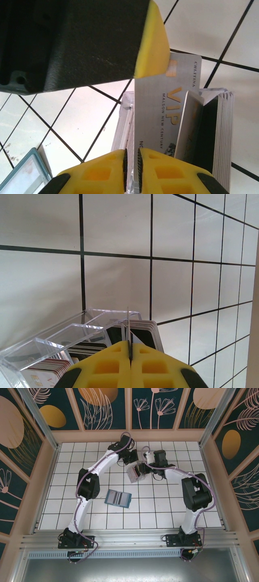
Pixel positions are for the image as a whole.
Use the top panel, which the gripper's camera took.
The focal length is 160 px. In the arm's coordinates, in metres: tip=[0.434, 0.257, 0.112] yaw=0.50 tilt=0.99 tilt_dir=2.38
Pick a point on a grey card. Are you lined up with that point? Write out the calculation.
Grey card: pixel (162, 105)
Spot straight below the gripper: (172, 166)
Error right in the image ≈ 0.019 m (as if seen from straight overhead; perspective puts the point's pixel left of the landing spot)
Error up in the image ≈ 0.032 m
Image right, in the arm's axes = (cos(yaw), sin(yaw)) = (cos(0.50), sin(0.50)) = (0.878, 0.479)
Image up, in the arm's axes = (-sin(yaw), cos(yaw)) = (-0.479, 0.878)
Move = error right × image right + error up × image up = 0.019 × (0.878, 0.479) + 0.032 × (-0.479, 0.878) = (0.001, 0.037) m
Target = tip + move = (0.434, 0.257) + (0.001, 0.037) = (0.435, 0.294) m
Distance to move = √(0.001² + 0.037²) = 0.037 m
Lined up (within 0.02 m)? 0.037 ≥ 0.02, so no
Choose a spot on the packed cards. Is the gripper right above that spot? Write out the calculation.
Packed cards: pixel (225, 129)
Spot straight below the gripper: (172, 166)
Error right in the image ≈ 0.053 m
Error up in the image ≈ 0.016 m
Image right, in the arm's axes = (cos(yaw), sin(yaw)) = (cos(0.50), sin(0.50)) = (0.878, 0.479)
Image up, in the arm's axes = (-sin(yaw), cos(yaw)) = (-0.479, 0.878)
Move = error right × image right + error up × image up = 0.053 × (0.878, 0.479) + 0.016 × (-0.479, 0.878) = (0.039, 0.039) m
Target = tip + move = (0.434, 0.257) + (0.039, 0.039) = (0.473, 0.296) m
Distance to move = √(0.039² + 0.039²) = 0.055 m
Lined up (within 0.02 m)? 0.055 ≥ 0.02, so no
